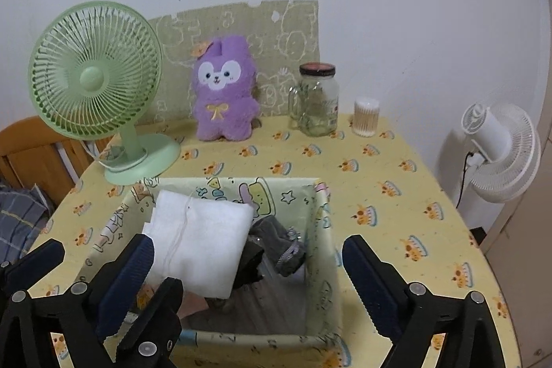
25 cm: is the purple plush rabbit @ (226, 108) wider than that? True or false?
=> False.
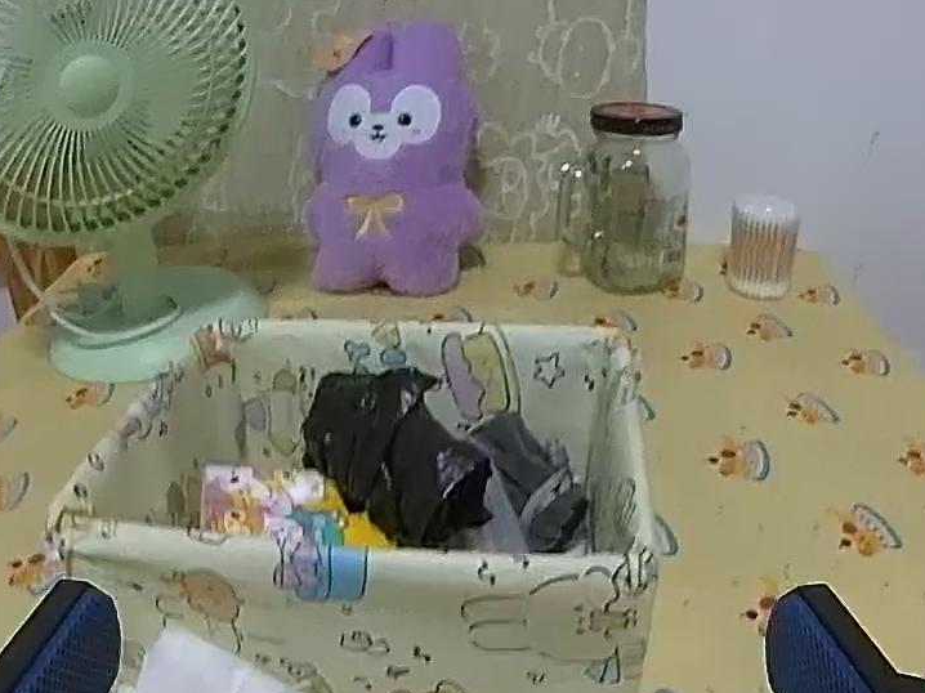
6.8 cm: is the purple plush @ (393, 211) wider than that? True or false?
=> True.
